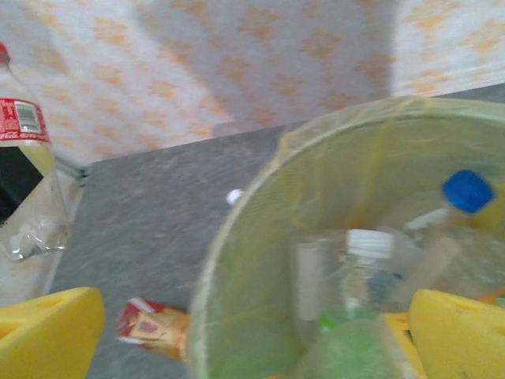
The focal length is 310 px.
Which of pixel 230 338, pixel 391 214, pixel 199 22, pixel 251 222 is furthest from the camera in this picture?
pixel 199 22

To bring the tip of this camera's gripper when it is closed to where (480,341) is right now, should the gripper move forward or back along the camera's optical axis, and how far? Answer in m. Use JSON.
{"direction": "back", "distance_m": 0.027}

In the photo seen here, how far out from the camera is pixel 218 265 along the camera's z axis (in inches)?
8.69

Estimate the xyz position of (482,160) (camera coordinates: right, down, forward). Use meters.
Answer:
(0.156, -0.019, 0.210)

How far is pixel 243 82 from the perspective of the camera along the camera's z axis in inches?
20.59

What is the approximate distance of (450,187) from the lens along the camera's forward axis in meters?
0.229

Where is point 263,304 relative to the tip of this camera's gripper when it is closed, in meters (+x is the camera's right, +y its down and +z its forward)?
(0.007, 0.066, 0.171)

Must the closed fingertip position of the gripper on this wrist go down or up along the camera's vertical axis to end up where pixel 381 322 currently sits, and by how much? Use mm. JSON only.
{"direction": "down", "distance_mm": 35}

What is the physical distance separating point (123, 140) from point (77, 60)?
0.758ft

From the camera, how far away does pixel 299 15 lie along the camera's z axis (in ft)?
1.333

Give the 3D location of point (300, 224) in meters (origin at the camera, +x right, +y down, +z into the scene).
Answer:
(0.042, 0.034, 0.287)

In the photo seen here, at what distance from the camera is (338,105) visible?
55.2cm

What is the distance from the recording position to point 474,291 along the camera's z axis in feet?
0.646

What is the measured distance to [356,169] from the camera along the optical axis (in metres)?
0.253

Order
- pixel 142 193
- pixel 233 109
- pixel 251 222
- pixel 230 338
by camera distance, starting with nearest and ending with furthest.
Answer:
pixel 230 338 < pixel 251 222 < pixel 233 109 < pixel 142 193

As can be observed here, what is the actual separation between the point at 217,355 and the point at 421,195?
0.203 metres

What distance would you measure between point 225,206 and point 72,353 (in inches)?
19.94

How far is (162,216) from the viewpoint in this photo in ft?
2.098

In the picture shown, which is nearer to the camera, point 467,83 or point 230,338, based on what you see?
point 230,338

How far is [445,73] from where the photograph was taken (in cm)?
47.0

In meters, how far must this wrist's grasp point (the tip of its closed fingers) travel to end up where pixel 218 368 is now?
0.131

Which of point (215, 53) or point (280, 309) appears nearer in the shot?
point (280, 309)

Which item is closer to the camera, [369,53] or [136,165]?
[369,53]

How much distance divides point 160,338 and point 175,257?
159 mm

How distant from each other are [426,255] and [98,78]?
0.570 m

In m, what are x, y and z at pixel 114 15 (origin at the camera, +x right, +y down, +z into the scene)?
(-0.198, -0.241, 0.429)
